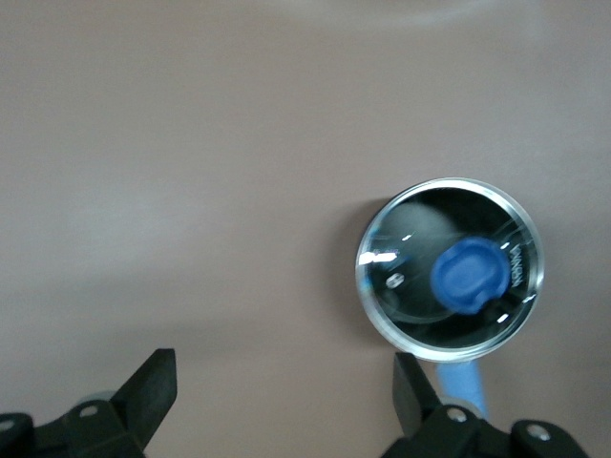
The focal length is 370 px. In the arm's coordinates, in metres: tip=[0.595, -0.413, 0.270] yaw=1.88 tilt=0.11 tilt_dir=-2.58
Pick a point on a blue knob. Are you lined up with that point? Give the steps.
Blue knob: at (472, 272)
Spot straight below the gripper: (306, 290)
Offset right in the picture ≈ 0.158 m
Offset up in the picture ≈ 0.027 m
Picture right, in the arm's axes = (cos(yaw), sin(yaw)) = (cos(1.88), sin(1.88)) = (-0.304, 0.953)
Picture up, in the arm's axes = (-sin(yaw), cos(yaw)) = (-0.953, -0.304)
Move = offset right × picture right + offset up × picture up = 0.158 × (-0.304, 0.953) + 0.027 × (-0.953, -0.304) = (-0.074, 0.142) m
New position = tip + move = (0.595, -0.413) + (-0.074, 0.142) = (0.521, -0.271) m
Distance to move = √((-0.074)² + 0.142²) = 0.160 m
Lined up (within 0.02 m)? 0.160 ≥ 0.02, so no
